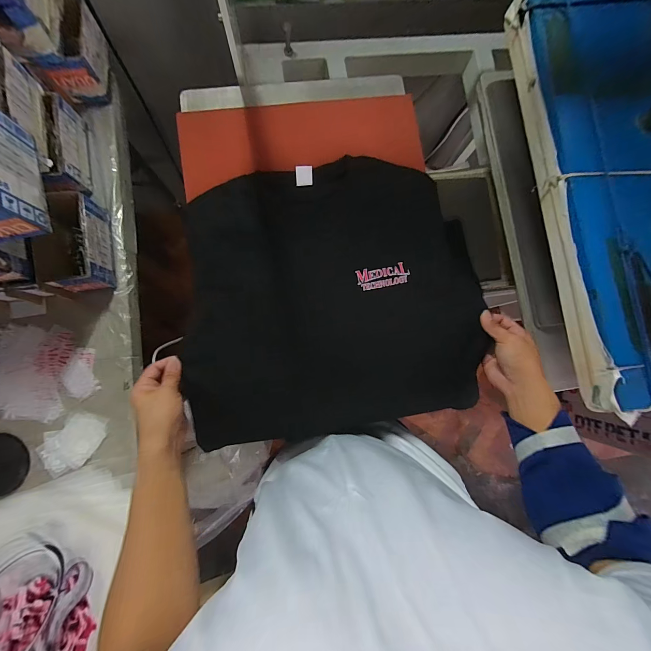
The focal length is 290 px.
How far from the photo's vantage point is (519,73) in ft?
1.448

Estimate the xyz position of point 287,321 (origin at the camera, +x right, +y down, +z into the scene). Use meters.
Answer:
(-0.063, -0.007, 0.490)

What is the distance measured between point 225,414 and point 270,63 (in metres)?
0.731

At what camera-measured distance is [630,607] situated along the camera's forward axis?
164mm

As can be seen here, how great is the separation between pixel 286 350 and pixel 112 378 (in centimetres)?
35.4

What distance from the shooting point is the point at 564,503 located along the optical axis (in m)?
0.323

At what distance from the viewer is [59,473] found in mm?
536

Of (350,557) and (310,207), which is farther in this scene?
(310,207)

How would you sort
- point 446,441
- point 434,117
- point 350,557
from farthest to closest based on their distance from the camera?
1. point 446,441
2. point 434,117
3. point 350,557

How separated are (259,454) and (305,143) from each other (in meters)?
0.795

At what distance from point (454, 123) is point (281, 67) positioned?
0.686 metres

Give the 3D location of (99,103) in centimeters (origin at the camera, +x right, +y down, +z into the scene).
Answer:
(-45.6, -44.7, 58.7)

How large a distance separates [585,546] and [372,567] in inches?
10.08

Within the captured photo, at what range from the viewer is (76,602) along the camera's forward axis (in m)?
0.510

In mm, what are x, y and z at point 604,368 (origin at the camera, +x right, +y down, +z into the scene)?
(357, 55, 373)

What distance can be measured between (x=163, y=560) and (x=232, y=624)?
7.25 inches

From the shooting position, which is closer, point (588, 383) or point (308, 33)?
point (588, 383)

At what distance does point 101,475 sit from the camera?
54.1 cm

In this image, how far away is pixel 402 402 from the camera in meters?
0.528

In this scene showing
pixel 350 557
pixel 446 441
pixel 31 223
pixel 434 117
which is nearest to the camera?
pixel 350 557

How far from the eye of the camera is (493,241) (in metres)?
0.607

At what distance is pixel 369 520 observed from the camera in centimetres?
25.3
